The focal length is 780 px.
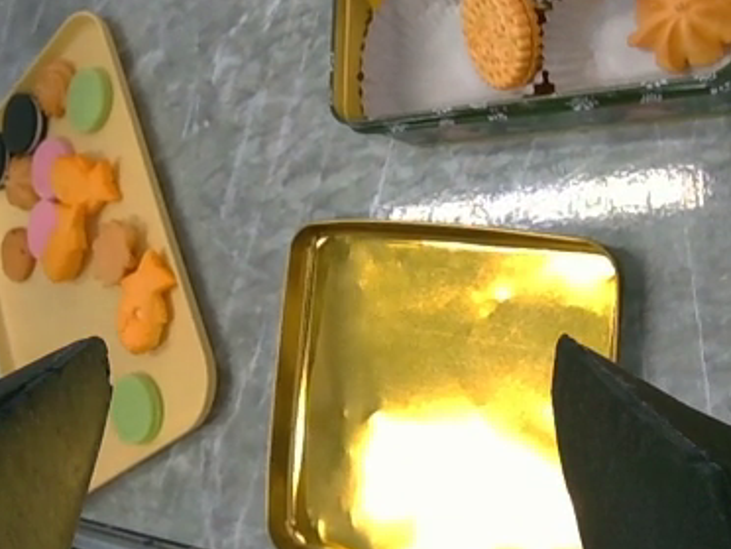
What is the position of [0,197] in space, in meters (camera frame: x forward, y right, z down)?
(0.608, -0.291, -0.061)

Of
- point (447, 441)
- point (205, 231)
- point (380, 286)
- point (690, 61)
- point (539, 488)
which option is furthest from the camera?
point (205, 231)

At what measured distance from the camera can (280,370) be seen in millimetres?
407

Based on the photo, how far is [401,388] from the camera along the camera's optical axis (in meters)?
0.374

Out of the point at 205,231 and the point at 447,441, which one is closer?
the point at 447,441

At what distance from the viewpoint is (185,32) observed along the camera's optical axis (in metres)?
0.483

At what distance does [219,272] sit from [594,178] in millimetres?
230

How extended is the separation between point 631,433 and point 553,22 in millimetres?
233

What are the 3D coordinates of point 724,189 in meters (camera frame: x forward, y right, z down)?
(0.291, 0.135, -0.032)

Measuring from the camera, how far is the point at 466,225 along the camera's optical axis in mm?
340

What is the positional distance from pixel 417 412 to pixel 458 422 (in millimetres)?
23

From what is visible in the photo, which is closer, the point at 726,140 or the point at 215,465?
the point at 726,140

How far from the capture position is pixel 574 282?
12.73 inches

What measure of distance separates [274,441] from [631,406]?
12.64 inches

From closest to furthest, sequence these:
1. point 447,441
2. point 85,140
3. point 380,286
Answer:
point 447,441 → point 380,286 → point 85,140

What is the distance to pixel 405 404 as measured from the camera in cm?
37.3

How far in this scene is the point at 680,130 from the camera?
11.85 inches

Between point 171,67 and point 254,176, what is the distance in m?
0.109

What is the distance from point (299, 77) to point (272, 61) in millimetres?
25

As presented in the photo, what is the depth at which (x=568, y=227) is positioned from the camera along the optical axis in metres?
0.328

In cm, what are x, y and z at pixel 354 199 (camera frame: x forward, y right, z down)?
(39.7, -0.6, -3.8)

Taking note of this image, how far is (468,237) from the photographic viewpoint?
0.351m

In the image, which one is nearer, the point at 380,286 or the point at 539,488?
the point at 539,488
